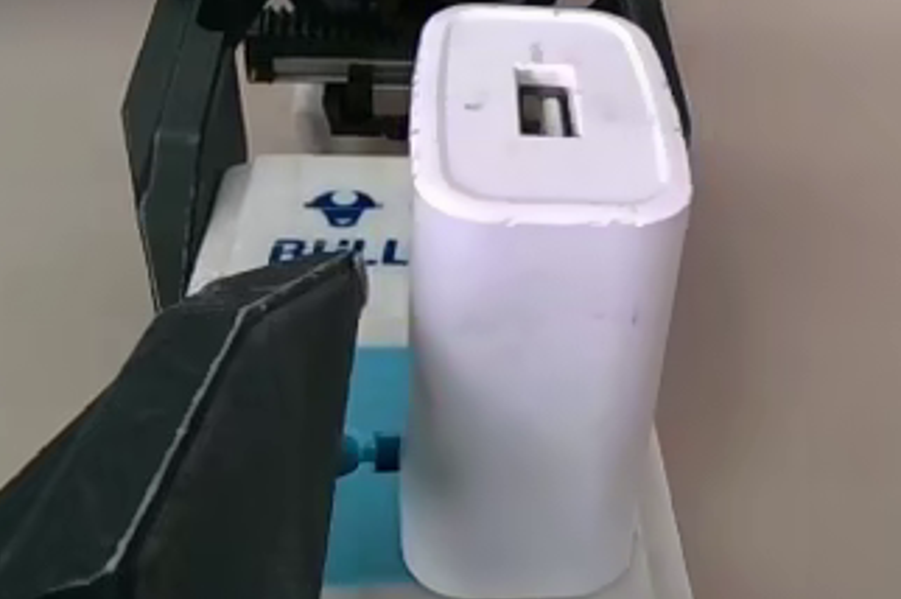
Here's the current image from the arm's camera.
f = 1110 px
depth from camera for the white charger Roughly 3.6 inches.
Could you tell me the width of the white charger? Roughly 0.9 inches.
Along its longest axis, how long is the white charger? Roughly 2.3 inches.
